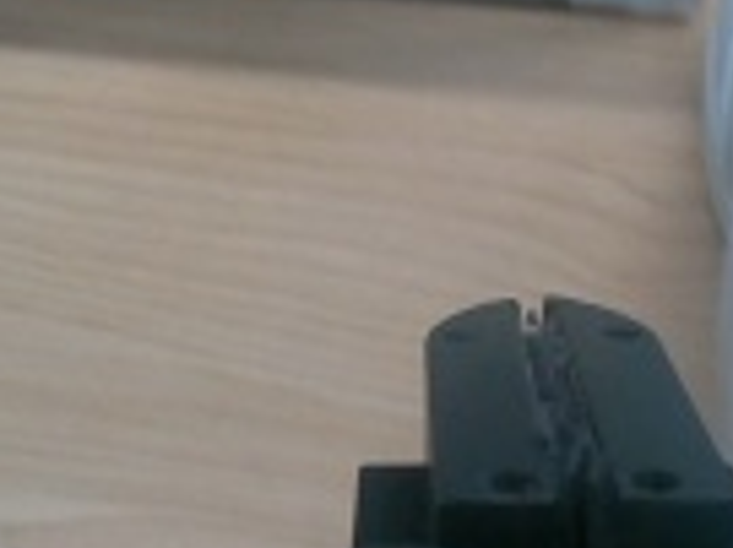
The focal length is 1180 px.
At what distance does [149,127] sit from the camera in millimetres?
334

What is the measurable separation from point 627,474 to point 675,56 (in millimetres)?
252

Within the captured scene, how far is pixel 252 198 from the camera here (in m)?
0.303

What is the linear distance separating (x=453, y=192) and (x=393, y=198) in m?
0.015

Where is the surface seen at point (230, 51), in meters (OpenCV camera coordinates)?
(-0.039, -0.065, 0.355)

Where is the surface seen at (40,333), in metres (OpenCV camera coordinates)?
(-0.075, 0.014, 0.280)

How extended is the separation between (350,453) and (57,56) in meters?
0.193

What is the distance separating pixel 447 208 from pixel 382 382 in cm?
5.6

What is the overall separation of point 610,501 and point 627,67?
0.251 meters

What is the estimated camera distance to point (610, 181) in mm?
281

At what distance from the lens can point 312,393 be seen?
250mm

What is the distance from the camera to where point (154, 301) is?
0.281 meters

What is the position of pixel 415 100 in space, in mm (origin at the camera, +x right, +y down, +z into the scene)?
(14, -46, 319)

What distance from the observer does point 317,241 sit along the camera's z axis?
285 mm

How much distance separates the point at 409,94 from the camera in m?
0.323

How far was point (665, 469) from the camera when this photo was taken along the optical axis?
8.1 cm

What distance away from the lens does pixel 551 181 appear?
11.24 inches
